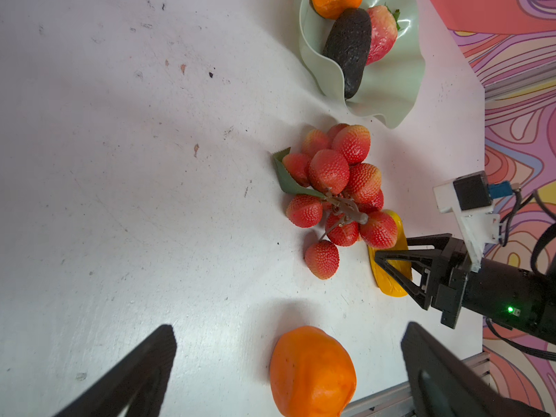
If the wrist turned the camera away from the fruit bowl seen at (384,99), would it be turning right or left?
Left.

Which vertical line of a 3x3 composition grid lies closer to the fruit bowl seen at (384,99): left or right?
Right.

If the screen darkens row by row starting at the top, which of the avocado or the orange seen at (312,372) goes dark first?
The avocado.

